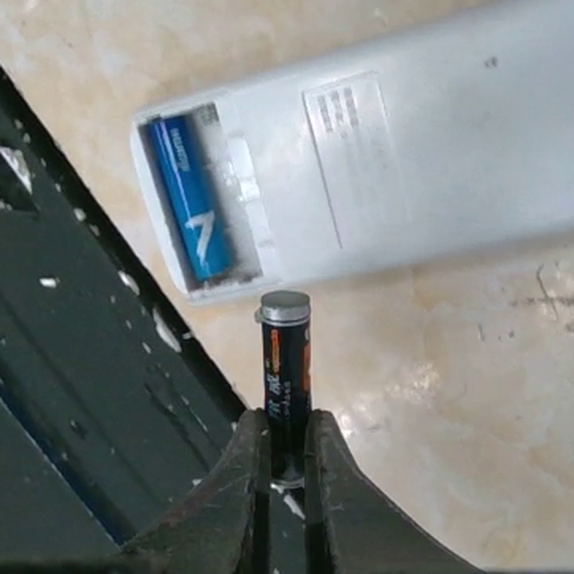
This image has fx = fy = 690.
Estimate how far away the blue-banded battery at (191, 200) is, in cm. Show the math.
Physical size: about 4.2 cm
Opposite edges: (165, 117), (215, 274)
Size in pixels = sqrt((215 - 165)^2 + (274 - 117)^2) = 165 px
Distance = focal length * physical size / size in pixels = 690 * 4.2 / 165 = 17.6 cm
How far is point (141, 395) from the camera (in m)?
0.21
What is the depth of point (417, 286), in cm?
18.6
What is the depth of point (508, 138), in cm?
15.2
